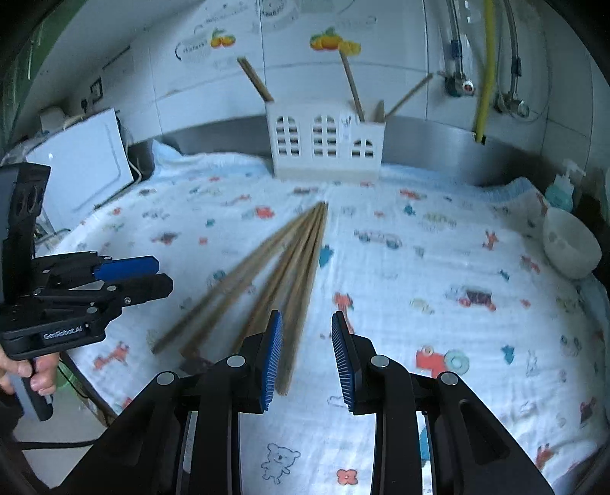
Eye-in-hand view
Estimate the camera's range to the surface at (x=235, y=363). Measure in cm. 7.1 centimeters
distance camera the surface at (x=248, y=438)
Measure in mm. 113 millimeters
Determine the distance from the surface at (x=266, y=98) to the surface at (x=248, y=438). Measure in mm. 419 millimeters
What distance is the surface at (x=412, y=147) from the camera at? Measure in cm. 39.0 centimeters
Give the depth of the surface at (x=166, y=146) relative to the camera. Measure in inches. 18.3 inches
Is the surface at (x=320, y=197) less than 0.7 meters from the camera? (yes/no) yes
